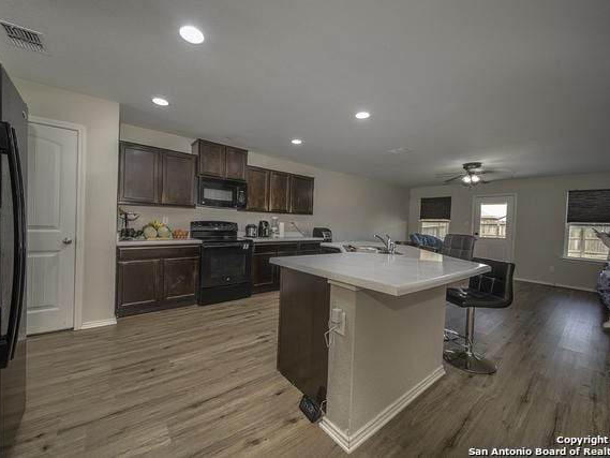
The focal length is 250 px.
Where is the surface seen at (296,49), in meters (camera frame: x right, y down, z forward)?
(-0.07, -1.29, 1.83)

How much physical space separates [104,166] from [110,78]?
92 centimetres

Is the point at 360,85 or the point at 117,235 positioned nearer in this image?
the point at 360,85

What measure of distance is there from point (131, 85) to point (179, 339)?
2.51 metres

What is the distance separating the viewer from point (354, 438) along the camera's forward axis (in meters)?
1.40

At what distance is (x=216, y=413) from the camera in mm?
1584

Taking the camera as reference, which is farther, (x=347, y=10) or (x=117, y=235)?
(x=117, y=235)

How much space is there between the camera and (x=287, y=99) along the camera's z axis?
2.59 meters

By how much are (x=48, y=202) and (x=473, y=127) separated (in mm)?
4714

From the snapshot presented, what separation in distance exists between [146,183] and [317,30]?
286cm

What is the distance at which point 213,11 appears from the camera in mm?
1499

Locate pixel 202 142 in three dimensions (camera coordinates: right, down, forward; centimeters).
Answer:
(-156, -131, 379)

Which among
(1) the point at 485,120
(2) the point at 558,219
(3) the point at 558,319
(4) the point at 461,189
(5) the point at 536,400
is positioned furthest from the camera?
(4) the point at 461,189

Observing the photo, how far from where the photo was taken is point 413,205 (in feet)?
27.4

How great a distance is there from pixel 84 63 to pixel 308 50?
1857mm

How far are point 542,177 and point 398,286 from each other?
708 centimetres

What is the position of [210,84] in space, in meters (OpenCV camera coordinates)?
(-0.88, -1.34, 2.33)

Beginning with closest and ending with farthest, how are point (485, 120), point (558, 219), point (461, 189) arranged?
point (485, 120), point (558, 219), point (461, 189)

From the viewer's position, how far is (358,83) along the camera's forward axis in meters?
2.24

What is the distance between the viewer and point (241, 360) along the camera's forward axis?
2.18 metres

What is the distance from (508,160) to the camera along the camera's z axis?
4.56 m

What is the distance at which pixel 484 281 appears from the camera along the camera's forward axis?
8.09 ft

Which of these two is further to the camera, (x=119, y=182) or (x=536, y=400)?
(x=119, y=182)
